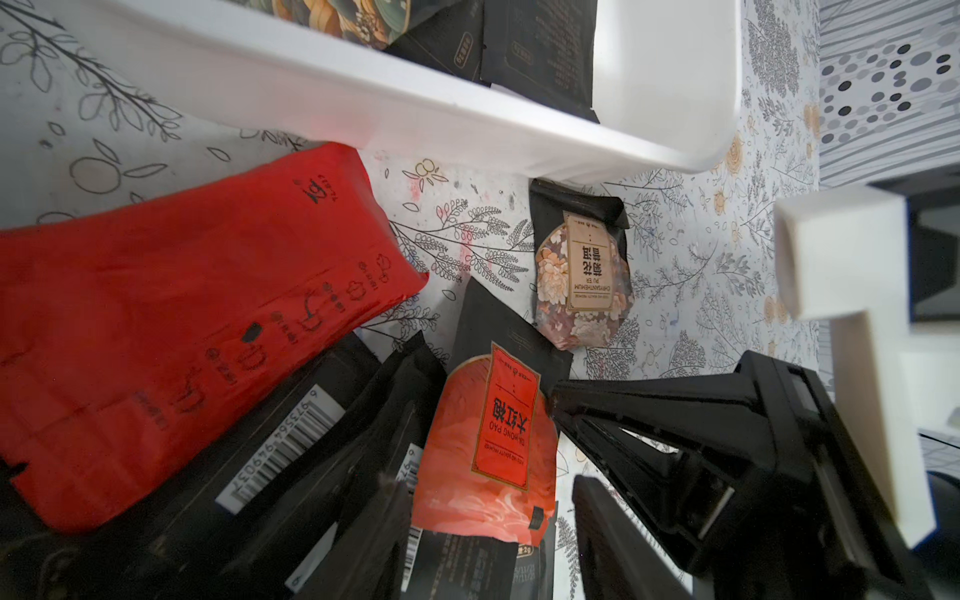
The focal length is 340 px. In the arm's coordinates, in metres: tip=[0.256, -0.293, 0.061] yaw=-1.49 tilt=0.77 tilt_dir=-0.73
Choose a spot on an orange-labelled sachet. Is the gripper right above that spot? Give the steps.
Orange-labelled sachet: pixel (488, 441)
Spot straight below the gripper: (443, 461)
Gap right in the picture: about 0.022 m
Gap up in the picture: about 0.000 m
Picture right, in the arm's axes = (cos(yaw), sin(yaw)) = (cos(-1.49), sin(-1.49)) = (0.081, -0.997)
Picture up, in the arm's axes = (-sin(yaw), cos(yaw)) = (0.997, 0.081)
Move = gap right * picture right + gap up * picture up = 0.022 * (0.081, -0.997) + 0.000 * (0.997, 0.081) = (0.002, -0.022) m
Goal = tip + move = (0.256, -0.293) + (0.002, -0.022) = (0.258, -0.315) m
Distance to move = sqrt(0.002^2 + (-0.022)^2) = 0.022 m
Lined up (within 0.02 m)? 0.022 >= 0.02, so no
